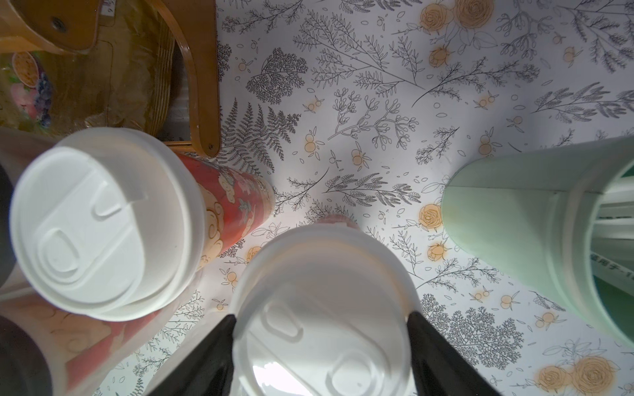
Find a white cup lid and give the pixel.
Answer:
(309, 274)

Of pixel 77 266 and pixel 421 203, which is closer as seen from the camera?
pixel 77 266

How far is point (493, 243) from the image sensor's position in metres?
0.174

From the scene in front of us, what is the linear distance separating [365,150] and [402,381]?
0.700ft

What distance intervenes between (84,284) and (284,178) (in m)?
0.192

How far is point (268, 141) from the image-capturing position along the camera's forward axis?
0.270m

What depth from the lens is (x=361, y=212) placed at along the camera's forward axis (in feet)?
0.866

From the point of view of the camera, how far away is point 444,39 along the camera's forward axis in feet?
0.791

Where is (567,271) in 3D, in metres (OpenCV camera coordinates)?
(0.124, 0.033, 0.111)

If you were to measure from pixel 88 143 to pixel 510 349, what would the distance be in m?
0.403

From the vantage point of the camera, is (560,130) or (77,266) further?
(560,130)

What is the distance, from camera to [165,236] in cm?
9.8

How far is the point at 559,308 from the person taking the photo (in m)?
0.248

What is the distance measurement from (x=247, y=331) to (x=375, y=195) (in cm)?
20.8

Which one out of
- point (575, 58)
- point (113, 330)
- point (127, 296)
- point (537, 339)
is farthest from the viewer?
point (537, 339)

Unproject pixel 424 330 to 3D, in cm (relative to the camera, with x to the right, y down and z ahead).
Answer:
(3.9, 4.5, 8.3)

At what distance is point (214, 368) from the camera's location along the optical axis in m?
0.075

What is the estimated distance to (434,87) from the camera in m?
0.246
